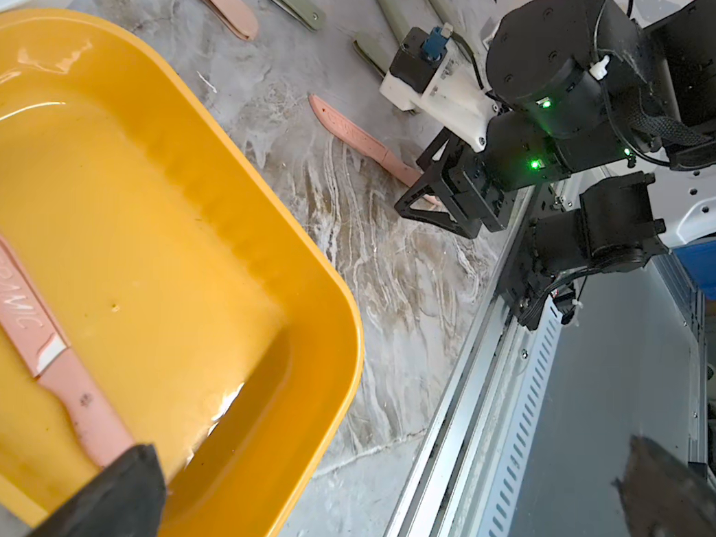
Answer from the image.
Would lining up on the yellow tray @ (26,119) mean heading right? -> Nope.
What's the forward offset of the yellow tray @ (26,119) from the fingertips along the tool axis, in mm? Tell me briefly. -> Looks like 175 mm.
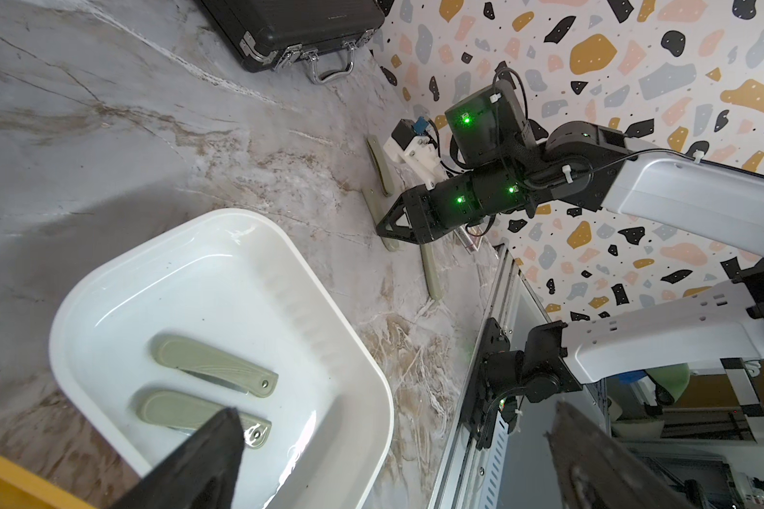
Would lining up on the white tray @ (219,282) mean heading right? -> Nope.
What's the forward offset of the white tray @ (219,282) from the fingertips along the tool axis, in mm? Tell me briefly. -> Looks like 184 mm.
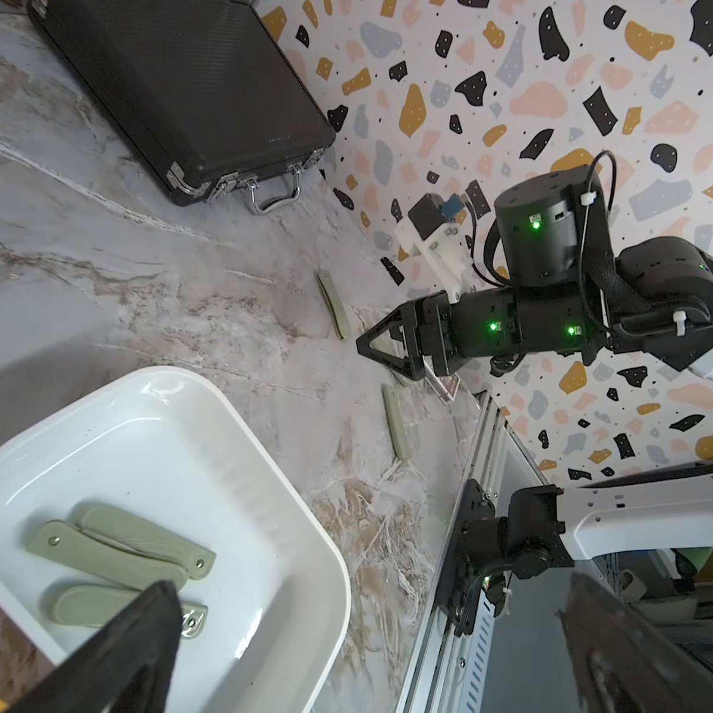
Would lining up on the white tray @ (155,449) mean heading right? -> Nope.
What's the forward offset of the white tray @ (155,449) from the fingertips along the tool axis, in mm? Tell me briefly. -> Looks like 199 mm.
